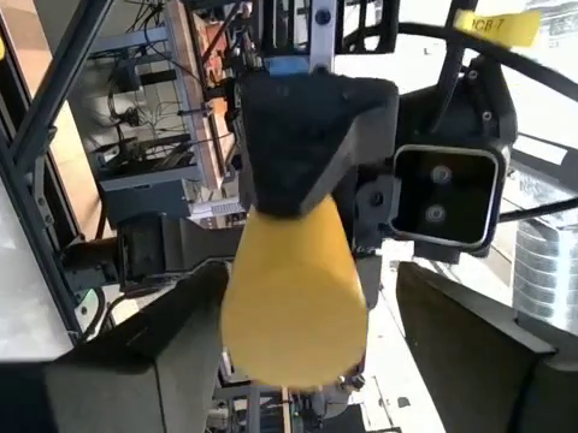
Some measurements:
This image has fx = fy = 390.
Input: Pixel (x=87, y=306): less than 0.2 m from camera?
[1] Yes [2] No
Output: 2
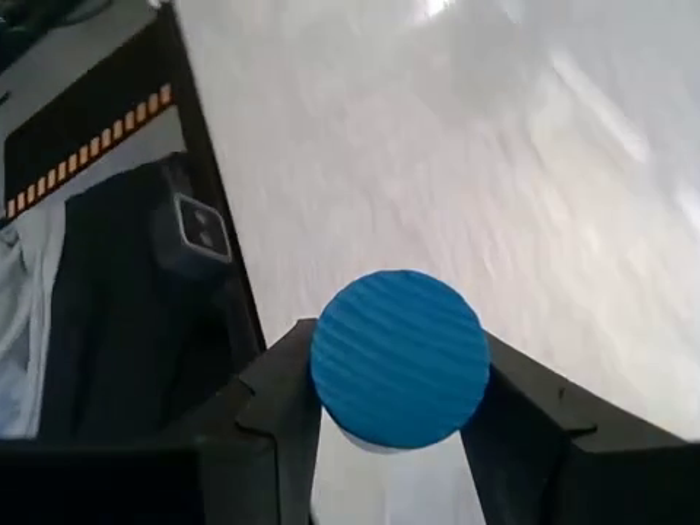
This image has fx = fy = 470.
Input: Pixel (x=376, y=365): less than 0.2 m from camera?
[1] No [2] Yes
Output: 2
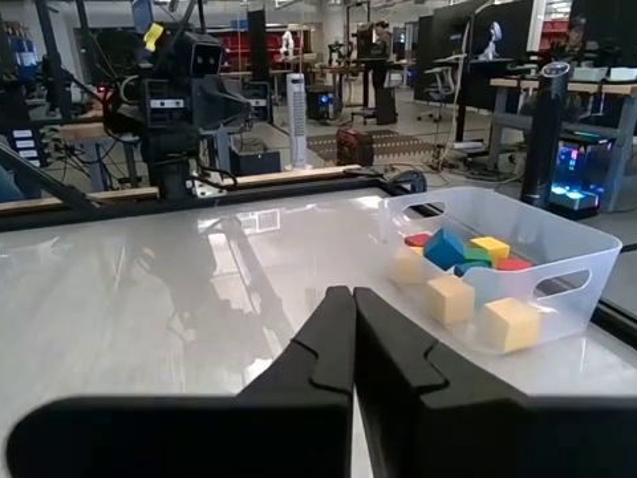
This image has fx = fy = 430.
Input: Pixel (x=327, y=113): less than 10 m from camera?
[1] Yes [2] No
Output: 1
